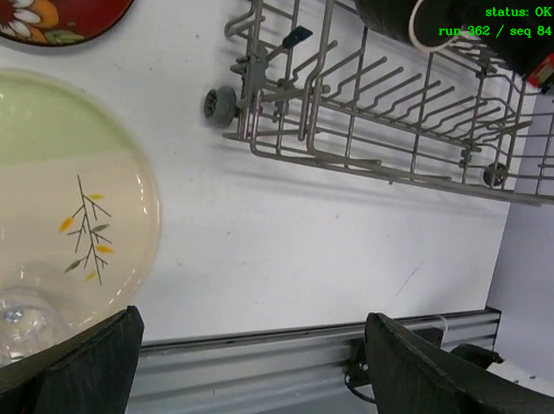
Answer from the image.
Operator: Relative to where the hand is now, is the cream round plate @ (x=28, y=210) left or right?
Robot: Left
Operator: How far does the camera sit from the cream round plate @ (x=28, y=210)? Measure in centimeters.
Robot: 32.7 centimetres
